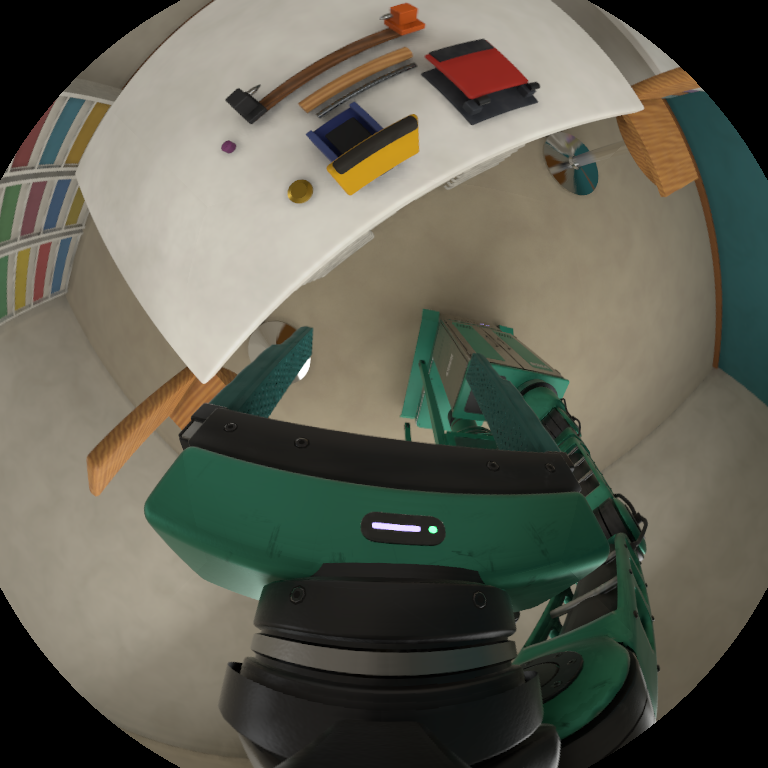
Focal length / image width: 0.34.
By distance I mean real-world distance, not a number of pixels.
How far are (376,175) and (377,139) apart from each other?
0.119 m

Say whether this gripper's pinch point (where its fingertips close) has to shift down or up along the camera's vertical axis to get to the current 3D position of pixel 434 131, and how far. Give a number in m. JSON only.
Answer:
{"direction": "up", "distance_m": 0.500}

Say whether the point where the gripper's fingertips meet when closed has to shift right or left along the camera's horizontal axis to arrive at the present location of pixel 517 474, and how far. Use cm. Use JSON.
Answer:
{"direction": "right", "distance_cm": 3.6}

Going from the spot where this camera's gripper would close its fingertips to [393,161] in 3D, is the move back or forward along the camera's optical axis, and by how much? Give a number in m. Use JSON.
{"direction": "forward", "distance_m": 0.128}

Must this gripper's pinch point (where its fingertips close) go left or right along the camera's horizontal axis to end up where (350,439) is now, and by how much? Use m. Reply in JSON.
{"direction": "left", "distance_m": 0.017}

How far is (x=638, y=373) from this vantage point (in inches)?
60.23

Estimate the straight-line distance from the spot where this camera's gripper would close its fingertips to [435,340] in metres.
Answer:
1.121

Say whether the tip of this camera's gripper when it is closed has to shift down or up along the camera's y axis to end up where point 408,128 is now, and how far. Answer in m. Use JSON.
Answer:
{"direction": "up", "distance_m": 0.328}

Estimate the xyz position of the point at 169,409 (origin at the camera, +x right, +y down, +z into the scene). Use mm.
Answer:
(-827, 98, 770)

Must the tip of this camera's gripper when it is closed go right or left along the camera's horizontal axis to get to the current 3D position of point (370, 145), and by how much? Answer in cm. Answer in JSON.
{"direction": "left", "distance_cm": 2.5}

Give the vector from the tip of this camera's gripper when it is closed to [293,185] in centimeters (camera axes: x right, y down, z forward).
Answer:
(-19.6, -39.0, 20.8)

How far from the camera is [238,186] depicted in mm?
412

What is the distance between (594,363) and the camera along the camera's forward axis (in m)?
1.520

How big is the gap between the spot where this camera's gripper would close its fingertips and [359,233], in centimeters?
40.8

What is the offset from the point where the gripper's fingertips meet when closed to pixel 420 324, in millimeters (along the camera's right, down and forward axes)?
(184, -285, 1126)

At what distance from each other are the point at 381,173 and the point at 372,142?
12.2 centimetres

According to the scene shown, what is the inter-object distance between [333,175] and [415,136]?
15.1 cm

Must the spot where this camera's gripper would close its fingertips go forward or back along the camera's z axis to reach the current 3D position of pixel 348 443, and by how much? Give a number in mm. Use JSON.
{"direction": "back", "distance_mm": 131}

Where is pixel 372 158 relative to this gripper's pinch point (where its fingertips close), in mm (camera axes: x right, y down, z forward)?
(-24, -321, 91)

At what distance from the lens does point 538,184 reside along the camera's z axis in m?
1.006
